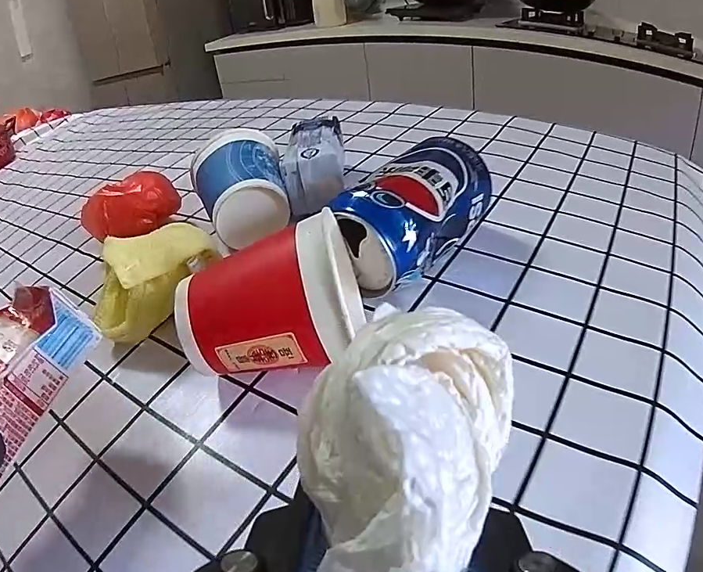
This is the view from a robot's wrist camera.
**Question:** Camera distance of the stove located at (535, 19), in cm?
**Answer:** It's roughly 142.3 cm from the lens.

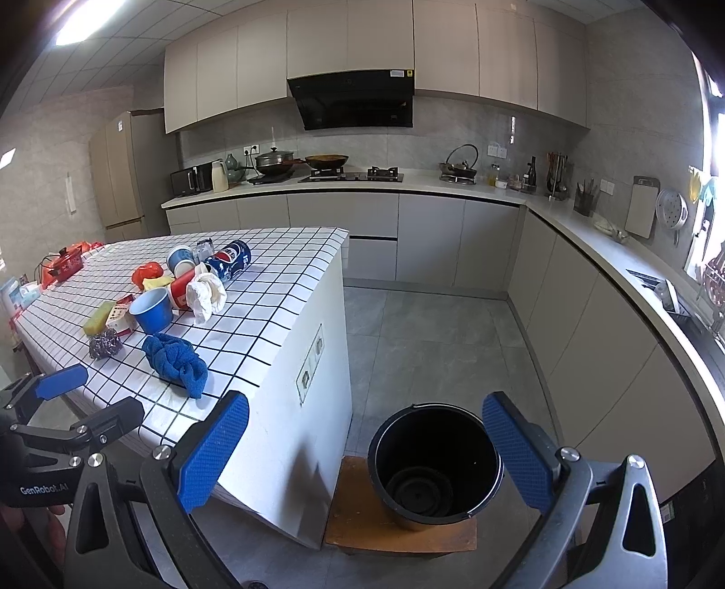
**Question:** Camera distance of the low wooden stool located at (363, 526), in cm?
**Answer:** It's roughly 48.5 cm from the lens.

